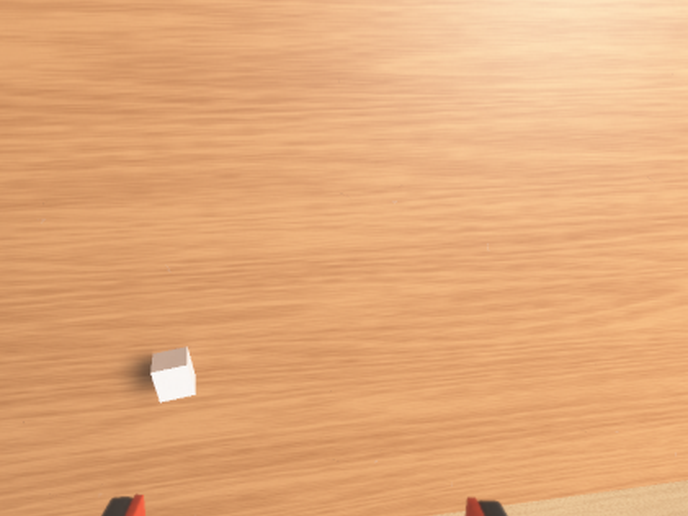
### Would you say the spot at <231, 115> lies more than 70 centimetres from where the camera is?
No.

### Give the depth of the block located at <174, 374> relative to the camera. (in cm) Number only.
37.1

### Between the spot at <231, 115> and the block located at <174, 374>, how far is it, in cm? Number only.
17.1

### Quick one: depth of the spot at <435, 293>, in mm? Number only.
425

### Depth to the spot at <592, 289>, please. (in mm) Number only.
458

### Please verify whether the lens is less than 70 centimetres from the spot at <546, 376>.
Yes.

